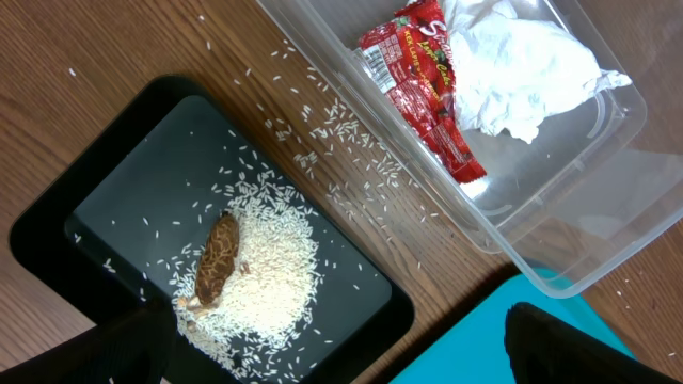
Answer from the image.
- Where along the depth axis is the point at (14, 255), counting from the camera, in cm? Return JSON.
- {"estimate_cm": 25.1}
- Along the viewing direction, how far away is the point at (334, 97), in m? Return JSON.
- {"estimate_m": 0.286}
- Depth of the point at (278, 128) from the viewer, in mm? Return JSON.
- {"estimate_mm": 287}
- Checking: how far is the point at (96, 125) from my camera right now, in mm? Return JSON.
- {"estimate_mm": 274}
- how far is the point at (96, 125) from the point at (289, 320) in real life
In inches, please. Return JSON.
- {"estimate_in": 9.0}
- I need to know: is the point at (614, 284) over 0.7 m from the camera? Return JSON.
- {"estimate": false}
